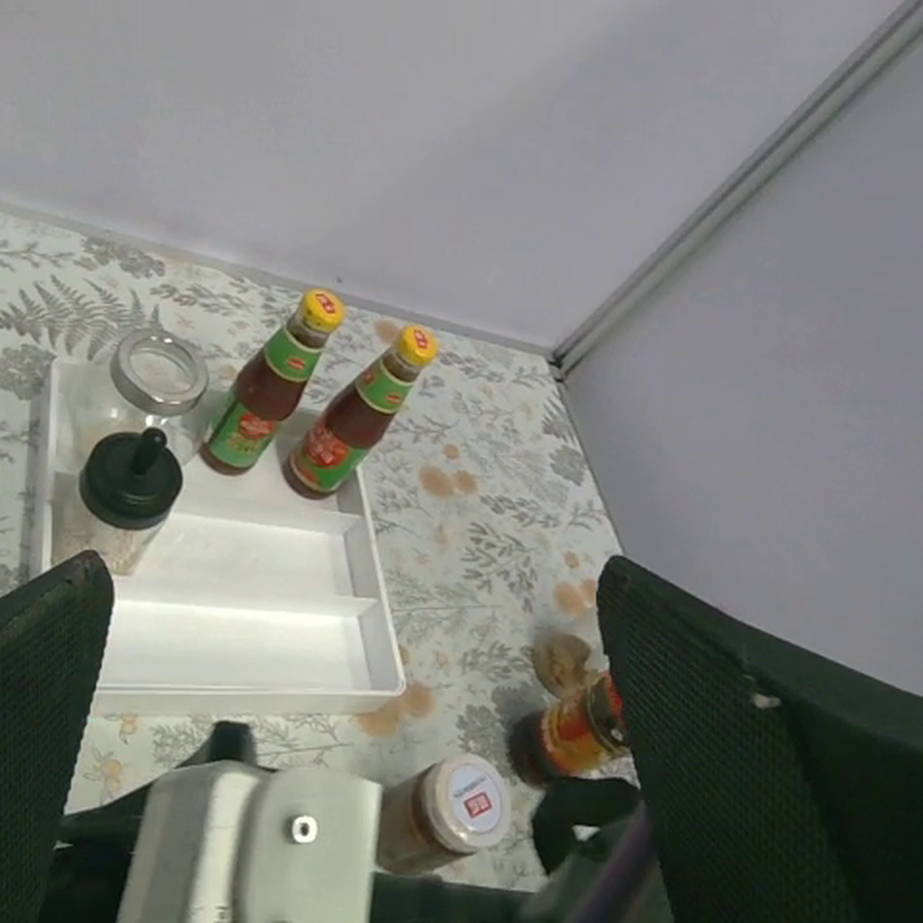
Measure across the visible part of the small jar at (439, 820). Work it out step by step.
Actual size ~ 5.8 cm
Edge pixels: (421, 772), (455, 860)
Size in pixels = sqrt((455 - 421)**2 + (860 - 772)**2) = 94 px
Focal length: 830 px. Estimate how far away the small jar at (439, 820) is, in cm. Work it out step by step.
Depth = focal length * actual size / size in pixels = 830 * 5.8 / 94 = 51.2 cm
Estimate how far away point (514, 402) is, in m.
0.995
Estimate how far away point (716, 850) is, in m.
0.101
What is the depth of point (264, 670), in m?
0.623
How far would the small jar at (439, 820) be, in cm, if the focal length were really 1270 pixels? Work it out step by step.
Depth = focal length * actual size / size in pixels = 1270 * 5.8 / 94 = 78.4 cm
